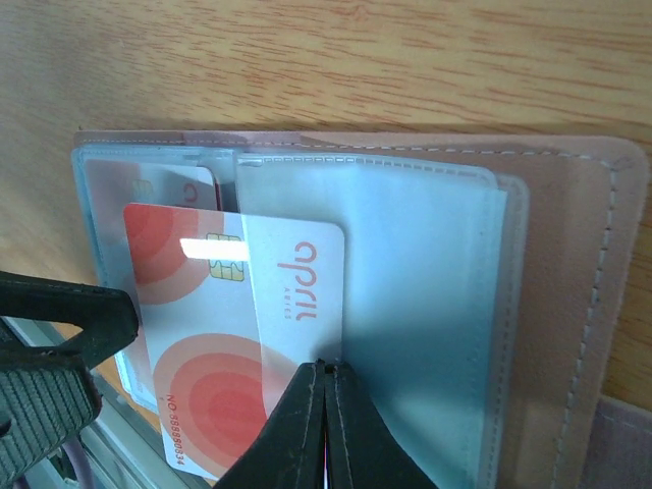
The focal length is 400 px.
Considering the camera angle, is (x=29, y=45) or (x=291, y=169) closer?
(x=291, y=169)

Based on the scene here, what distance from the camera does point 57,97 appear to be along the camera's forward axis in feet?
0.490

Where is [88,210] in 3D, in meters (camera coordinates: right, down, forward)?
(-0.076, -0.010, 0.128)

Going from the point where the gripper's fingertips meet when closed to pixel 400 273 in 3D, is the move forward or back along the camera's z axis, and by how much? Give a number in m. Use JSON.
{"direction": "back", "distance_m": 0.019}

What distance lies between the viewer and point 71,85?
5.54 inches

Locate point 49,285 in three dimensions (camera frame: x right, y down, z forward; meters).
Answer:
(-0.080, 0.013, 0.116)

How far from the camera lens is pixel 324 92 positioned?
81 millimetres

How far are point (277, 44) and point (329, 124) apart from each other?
0.021 m

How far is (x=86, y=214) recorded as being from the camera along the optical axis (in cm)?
13.0

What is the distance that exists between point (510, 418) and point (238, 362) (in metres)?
0.066

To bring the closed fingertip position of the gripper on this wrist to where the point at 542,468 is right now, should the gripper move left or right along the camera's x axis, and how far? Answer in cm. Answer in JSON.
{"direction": "right", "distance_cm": 4.0}

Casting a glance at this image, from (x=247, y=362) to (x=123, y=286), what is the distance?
0.167 feet

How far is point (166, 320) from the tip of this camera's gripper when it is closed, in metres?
0.052

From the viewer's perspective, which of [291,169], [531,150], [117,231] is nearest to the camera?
[531,150]

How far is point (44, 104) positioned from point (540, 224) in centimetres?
18.1

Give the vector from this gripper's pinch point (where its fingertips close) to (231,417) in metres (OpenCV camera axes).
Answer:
(-0.027, 0.016, 0.019)

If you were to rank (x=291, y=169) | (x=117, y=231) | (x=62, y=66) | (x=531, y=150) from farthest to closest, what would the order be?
(x=62, y=66) → (x=117, y=231) → (x=291, y=169) → (x=531, y=150)

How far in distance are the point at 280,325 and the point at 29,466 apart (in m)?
0.058

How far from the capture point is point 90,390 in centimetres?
8.4

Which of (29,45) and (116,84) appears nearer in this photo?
(116,84)

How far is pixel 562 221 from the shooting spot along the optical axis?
0.202ft

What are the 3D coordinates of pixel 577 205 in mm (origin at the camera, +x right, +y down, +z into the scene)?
(38, -5, 60)

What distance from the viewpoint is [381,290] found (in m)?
0.079

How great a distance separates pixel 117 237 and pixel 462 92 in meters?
0.104

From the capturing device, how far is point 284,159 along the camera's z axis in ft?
0.274

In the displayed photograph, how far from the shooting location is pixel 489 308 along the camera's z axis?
0.070 meters

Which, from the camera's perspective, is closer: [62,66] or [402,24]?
[402,24]
